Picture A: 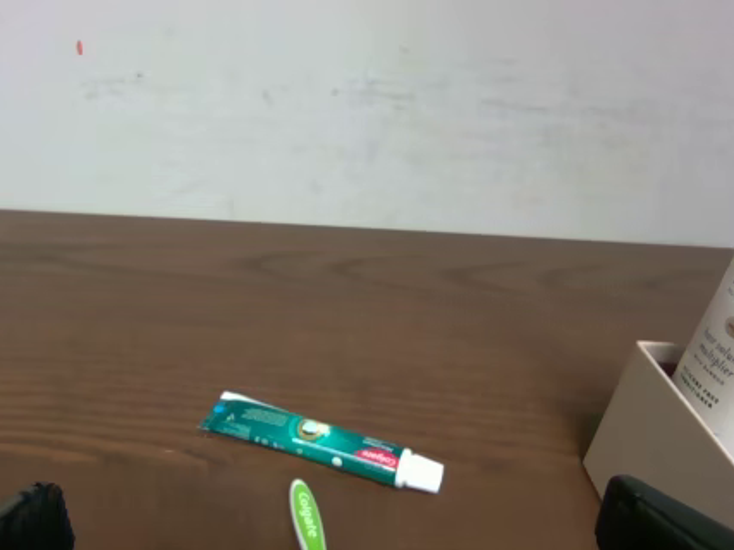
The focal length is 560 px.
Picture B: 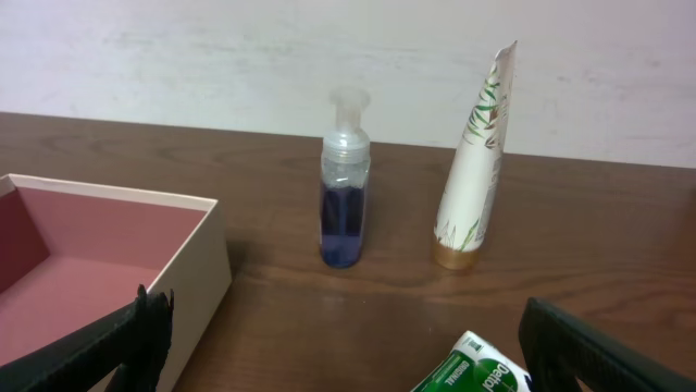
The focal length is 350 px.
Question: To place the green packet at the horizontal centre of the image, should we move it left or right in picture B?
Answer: left

